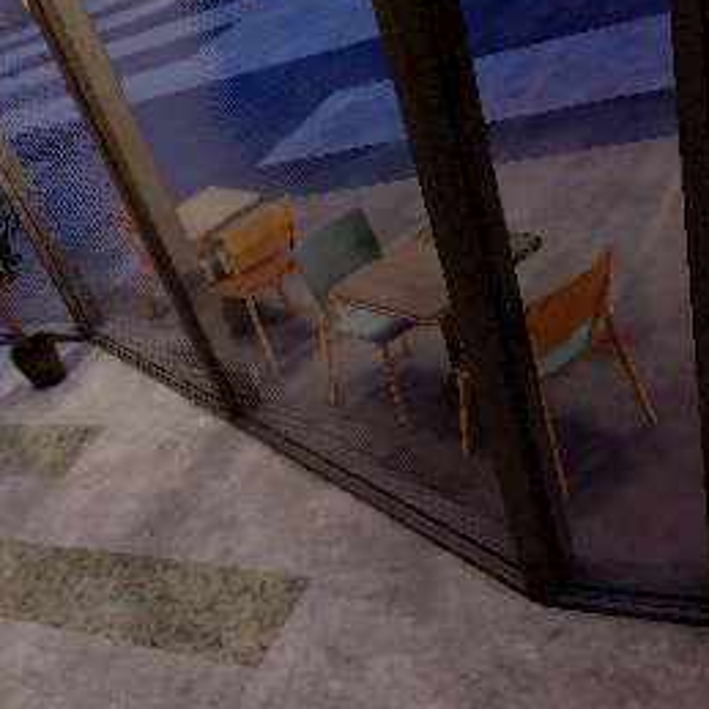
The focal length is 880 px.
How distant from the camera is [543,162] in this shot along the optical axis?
6494 mm

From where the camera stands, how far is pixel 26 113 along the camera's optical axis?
18.6 meters

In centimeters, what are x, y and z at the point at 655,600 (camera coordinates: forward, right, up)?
(289, 100, -83)

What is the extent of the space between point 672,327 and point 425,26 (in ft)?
8.59

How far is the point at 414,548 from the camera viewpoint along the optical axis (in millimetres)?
3541

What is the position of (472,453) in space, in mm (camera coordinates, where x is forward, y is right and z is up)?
(3975, 518, -470)

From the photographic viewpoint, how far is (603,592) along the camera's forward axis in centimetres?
298

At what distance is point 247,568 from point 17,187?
351 cm

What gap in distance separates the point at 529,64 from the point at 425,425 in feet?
21.4

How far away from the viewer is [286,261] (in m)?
5.30

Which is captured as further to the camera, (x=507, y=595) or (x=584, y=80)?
(x=584, y=80)

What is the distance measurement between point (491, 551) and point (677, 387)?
1201 mm

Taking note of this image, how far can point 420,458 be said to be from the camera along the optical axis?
4.06m

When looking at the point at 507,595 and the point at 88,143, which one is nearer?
the point at 507,595

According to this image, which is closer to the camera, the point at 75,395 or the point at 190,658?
the point at 190,658

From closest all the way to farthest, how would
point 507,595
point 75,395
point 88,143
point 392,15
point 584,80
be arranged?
point 392,15 → point 507,595 → point 75,395 → point 584,80 → point 88,143

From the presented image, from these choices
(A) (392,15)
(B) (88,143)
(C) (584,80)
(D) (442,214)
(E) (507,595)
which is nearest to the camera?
(A) (392,15)

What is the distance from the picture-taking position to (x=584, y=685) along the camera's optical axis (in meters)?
2.74

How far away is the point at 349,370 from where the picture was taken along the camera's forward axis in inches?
195

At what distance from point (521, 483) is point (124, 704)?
1801mm

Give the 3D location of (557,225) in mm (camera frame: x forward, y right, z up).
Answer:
(5618, 1183, 696)

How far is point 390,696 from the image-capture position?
292 cm

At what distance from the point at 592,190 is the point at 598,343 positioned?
8.08ft
